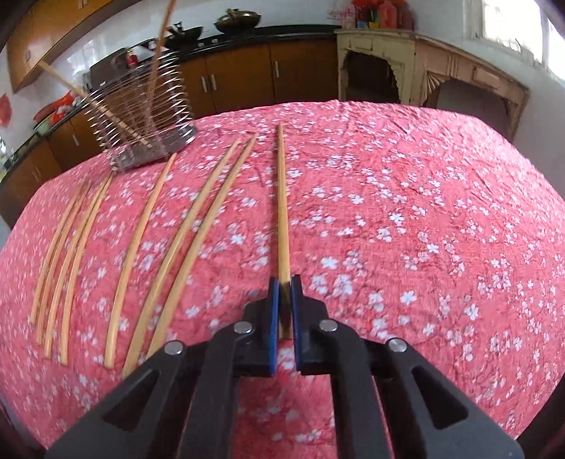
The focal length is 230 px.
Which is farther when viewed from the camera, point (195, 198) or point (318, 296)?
point (195, 198)

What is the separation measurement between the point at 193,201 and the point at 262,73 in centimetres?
122.6

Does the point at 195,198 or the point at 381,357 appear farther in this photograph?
the point at 195,198

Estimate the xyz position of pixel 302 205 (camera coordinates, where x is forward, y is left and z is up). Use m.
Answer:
(0.171, -0.015, 0.019)

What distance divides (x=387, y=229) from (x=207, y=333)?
13.6 centimetres

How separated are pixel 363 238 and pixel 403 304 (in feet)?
0.175

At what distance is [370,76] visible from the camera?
1.059 meters

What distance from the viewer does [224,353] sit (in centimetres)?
6.3

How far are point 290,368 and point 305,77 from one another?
1.398 meters

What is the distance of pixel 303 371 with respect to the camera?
0.066 m

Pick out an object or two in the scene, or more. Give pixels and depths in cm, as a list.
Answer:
- pale wooden side table (432,64): 41.9 cm

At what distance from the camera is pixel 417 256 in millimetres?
131

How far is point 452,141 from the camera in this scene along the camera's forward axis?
24.6 cm

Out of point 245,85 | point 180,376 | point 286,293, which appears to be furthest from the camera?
point 245,85

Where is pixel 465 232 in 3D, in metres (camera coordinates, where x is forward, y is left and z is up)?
(0.139, -0.150, -0.003)

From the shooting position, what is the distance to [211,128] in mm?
295

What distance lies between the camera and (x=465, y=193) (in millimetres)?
169

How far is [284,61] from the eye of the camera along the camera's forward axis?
1009 mm
